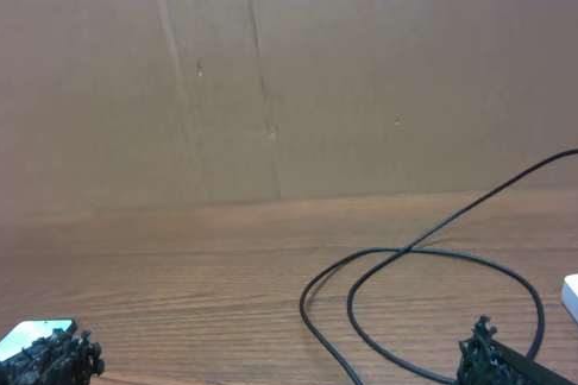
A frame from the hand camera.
Give the along-axis distance from the fingertip plane to the phone. Give it in cm. about 25.9 cm
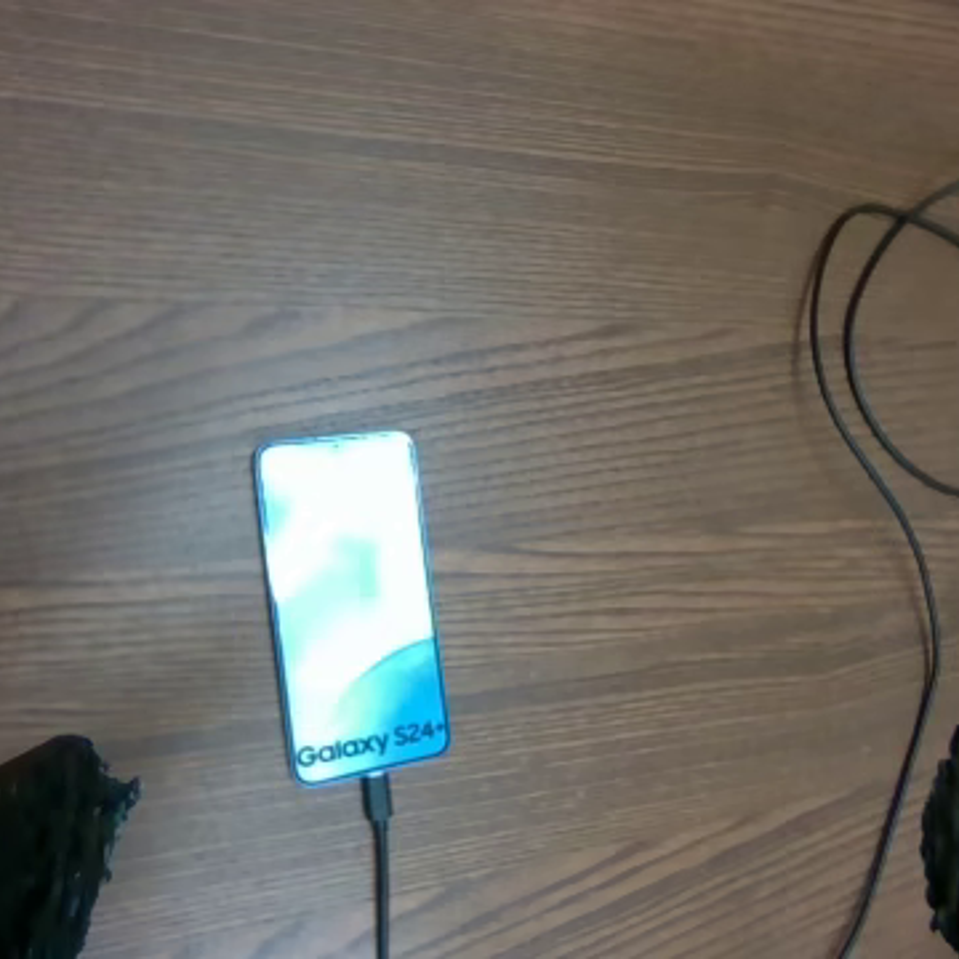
Give the along-axis distance from the fingertip plane to the phone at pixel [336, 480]. Give it in cm. about 29.6 cm
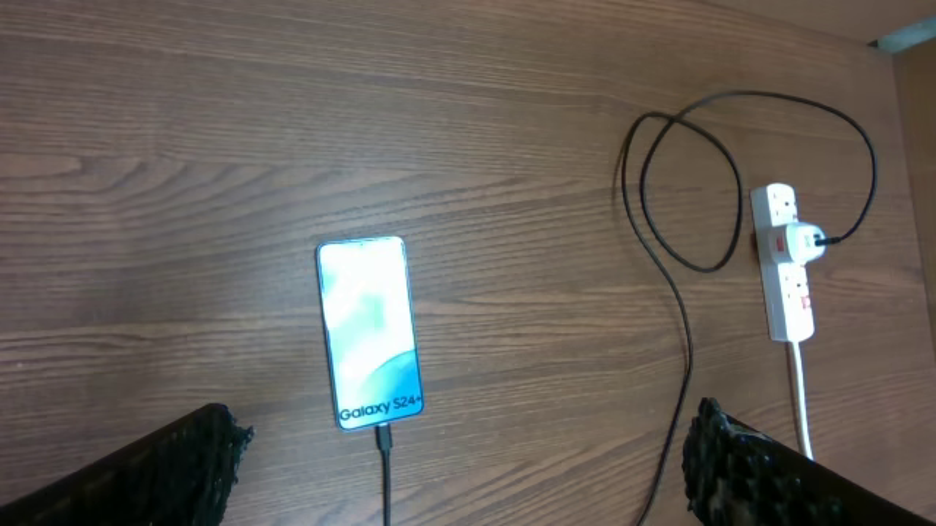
Give the along-axis distance from the fingertip plane to the phone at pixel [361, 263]. Give it in cm. about 29.6 cm
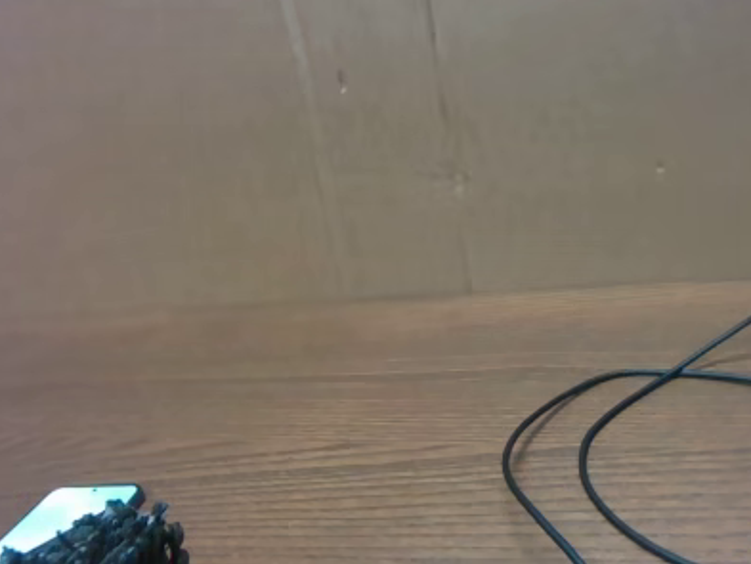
Give the along-axis distance from the fingertip plane to the phone. Give it in cm. about 25.5 cm
